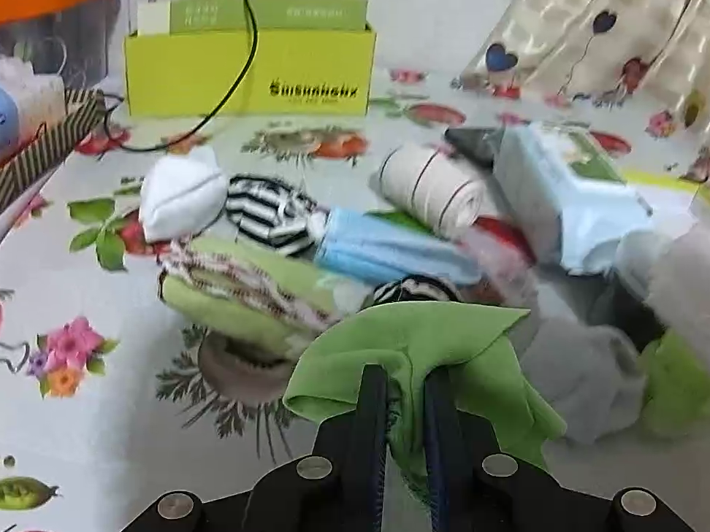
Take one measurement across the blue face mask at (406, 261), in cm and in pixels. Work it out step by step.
Actual size ≈ 8.1 cm
Edge pixels: (323, 234), (474, 283)
Size in pixels = sqrt((474 - 323)^2 + (283 - 234)^2) = 159 px
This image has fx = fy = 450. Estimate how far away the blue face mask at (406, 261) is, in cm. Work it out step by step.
Depth = focal length * actual size / size in pixels = 450 * 8.1 / 159 = 22.9 cm
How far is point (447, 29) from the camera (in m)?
0.590
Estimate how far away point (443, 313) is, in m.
0.130
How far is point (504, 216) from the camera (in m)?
0.359
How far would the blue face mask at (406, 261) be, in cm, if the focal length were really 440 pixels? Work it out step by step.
Depth = focal length * actual size / size in pixels = 440 * 8.1 / 159 = 22.4 cm
